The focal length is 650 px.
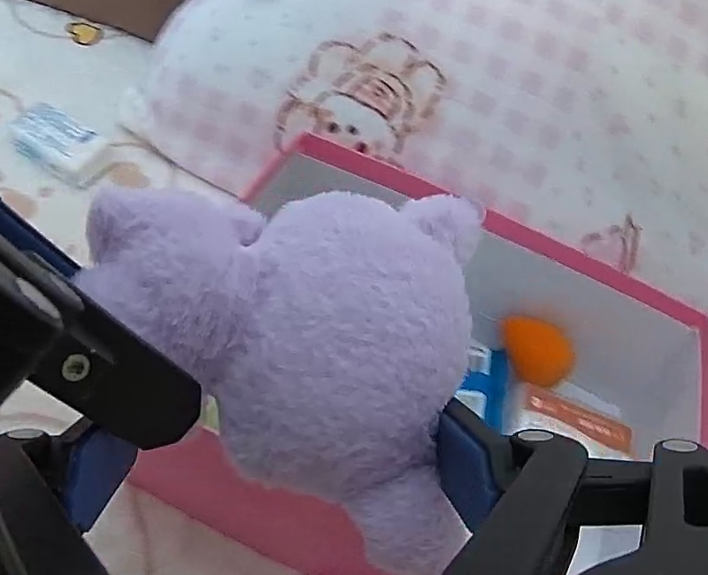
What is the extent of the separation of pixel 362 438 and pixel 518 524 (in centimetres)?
5.1

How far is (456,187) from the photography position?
43.9cm

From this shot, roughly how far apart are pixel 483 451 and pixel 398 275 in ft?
0.127

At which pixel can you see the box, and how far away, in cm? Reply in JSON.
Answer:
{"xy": [696, 352], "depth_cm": 35.9}

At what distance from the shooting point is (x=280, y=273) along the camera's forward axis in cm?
12.2

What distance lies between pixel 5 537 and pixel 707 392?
1.169 ft

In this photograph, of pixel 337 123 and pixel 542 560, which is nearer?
pixel 542 560

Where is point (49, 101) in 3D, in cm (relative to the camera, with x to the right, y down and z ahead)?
(-24.9, -15.3, 49.1)

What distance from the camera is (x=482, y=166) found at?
1.430 ft

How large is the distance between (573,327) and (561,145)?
0.121m

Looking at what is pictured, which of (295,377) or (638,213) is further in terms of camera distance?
(638,213)

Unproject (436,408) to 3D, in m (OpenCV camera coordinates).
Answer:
(0.016, 0.023, 0.125)

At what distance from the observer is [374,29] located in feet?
1.421

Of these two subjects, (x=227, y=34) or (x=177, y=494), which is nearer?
(x=177, y=494)

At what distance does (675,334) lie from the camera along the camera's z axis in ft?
1.235

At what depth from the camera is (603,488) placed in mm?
88

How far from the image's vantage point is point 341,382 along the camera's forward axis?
121 mm

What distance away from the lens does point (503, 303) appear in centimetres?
41.1
